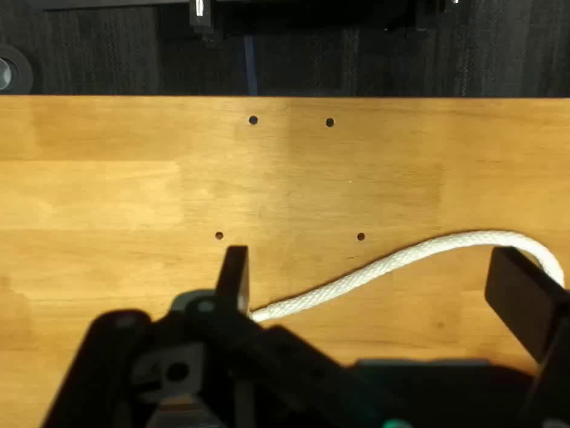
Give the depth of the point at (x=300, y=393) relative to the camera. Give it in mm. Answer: Estimated at 79 millimetres.
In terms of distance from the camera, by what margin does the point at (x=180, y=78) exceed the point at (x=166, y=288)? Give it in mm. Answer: Estimated 738 millimetres.
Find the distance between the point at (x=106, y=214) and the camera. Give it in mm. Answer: About 497 millimetres from the camera.
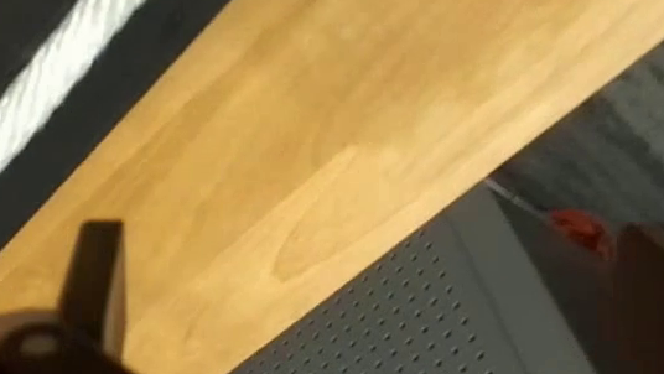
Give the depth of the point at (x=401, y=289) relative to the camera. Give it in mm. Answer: Estimated at 1192 millimetres.
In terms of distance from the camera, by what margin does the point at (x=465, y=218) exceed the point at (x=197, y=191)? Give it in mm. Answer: Estimated 756 millimetres.
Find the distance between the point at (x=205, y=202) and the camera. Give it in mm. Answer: About 432 millimetres from the camera.
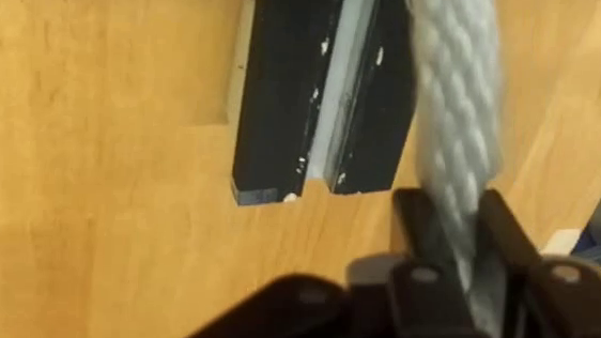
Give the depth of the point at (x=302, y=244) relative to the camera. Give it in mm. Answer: Estimated at 427 millimetres.
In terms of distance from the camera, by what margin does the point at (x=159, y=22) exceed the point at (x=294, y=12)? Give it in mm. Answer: Estimated 51 millimetres.
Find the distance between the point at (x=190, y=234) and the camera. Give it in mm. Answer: About 396 millimetres from the camera.
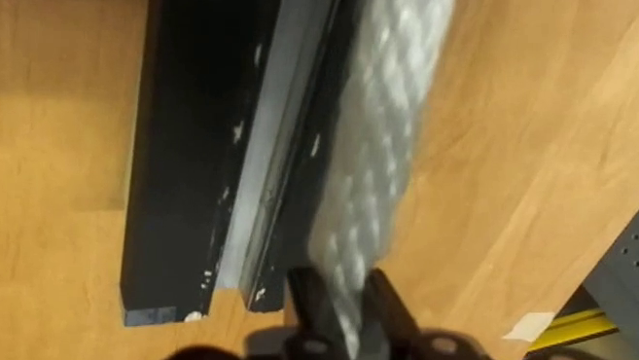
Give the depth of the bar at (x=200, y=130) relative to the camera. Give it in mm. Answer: Estimated at 162 millimetres.
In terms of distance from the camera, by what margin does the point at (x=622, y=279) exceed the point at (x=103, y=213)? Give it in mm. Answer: Estimated 798 millimetres.
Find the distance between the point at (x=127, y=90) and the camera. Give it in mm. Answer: About 227 millimetres from the camera.
